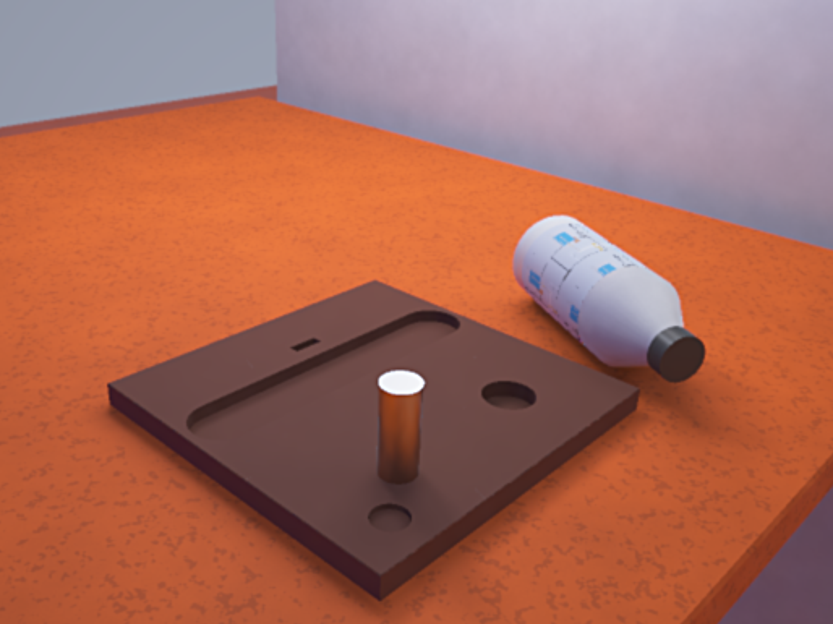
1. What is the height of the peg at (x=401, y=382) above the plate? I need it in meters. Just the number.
0.049
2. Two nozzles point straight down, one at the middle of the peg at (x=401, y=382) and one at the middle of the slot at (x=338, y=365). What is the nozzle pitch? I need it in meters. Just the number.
0.107
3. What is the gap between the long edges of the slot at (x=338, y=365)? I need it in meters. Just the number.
0.038
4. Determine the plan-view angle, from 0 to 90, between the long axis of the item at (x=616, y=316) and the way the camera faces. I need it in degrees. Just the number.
20
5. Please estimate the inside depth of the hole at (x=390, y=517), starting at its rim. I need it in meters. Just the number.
0.003
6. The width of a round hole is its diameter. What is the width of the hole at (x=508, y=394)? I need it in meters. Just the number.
0.031
